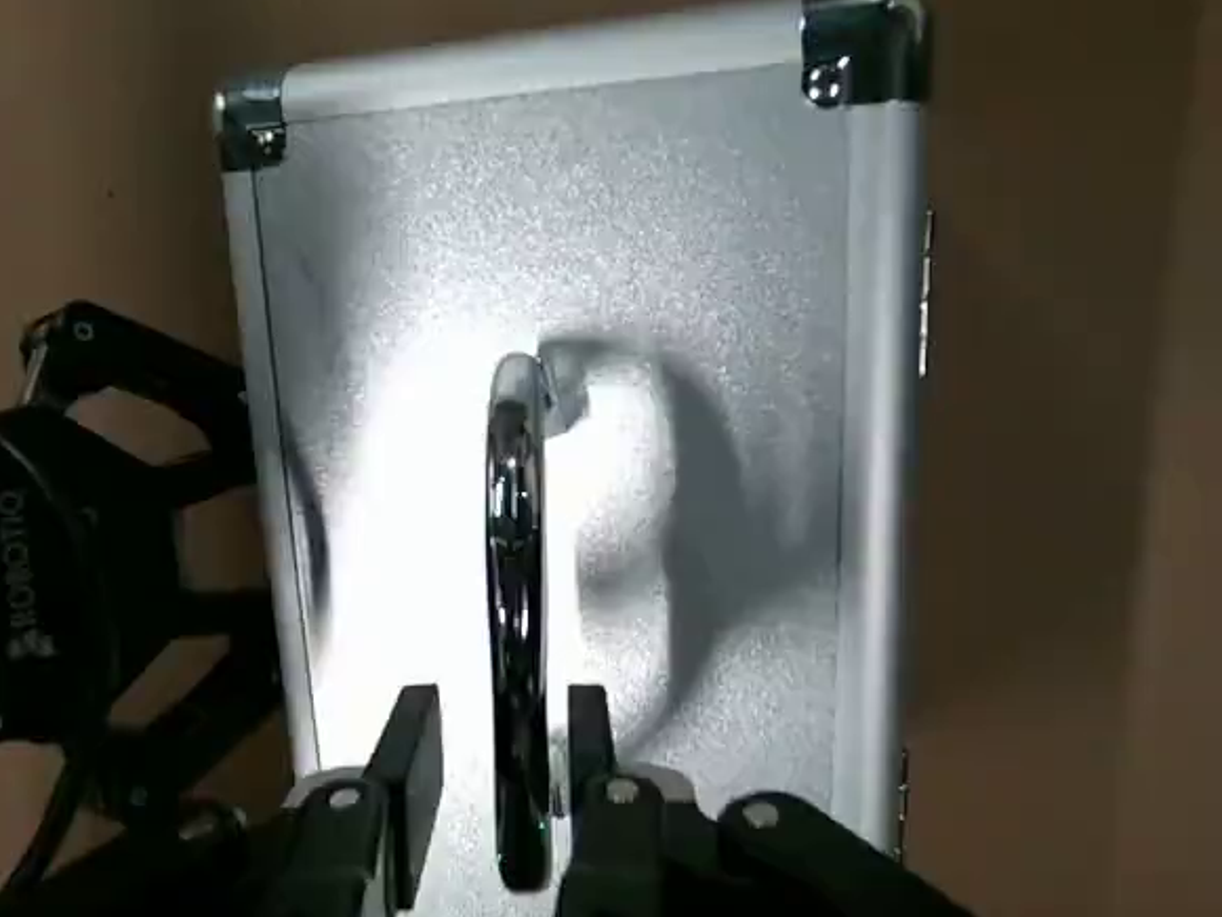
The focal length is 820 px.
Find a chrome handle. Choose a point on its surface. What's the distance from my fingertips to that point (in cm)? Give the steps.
Where the fingertips would meet: at (507, 722), depth ≈ 15.6 cm
Chrome handle: at (514, 560), depth ≈ 13.4 cm
Ahead = object depth - fingertip depth = 13.4 - 15.6 = -2.2 cm
Right of the fingertips ≈ 0.2 cm
Down from the fingertips ≈ -3.4 cm
Straight-line distance = √(ahead² + right² + down²) = √((-2.2)² + 0.2² + (-3.4)²) = 4.1 cm
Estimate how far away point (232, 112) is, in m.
0.18
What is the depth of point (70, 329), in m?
0.21
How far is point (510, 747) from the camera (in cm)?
13.8
